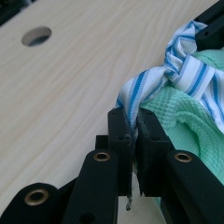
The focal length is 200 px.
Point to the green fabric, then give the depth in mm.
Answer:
(214, 140), 117 mm

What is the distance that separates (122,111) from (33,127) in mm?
149

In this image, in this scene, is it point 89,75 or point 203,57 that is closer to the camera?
point 203,57

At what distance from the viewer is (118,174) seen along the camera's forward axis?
65mm

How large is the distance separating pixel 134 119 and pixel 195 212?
2.09 inches

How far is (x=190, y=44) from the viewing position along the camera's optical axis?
145 millimetres

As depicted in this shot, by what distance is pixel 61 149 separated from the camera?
20.2 cm

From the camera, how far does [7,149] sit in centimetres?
21.1

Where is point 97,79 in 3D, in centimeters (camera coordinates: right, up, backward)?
(-1.8, 3.9, -24.7)

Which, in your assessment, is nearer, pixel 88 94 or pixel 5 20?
pixel 88 94

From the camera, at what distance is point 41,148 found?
0.676 ft

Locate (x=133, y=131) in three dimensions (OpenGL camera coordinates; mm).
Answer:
(10, -9, -96)

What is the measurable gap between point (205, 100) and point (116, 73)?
0.16 metres

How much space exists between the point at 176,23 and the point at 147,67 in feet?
0.31

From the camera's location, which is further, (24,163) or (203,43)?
(24,163)

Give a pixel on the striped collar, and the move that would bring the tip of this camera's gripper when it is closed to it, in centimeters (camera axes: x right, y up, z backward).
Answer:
[138, 89], offset (0.3, 1.7, 1.5)

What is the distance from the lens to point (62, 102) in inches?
9.29

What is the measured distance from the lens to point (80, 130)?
21.1 cm

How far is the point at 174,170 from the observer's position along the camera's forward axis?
0.06m
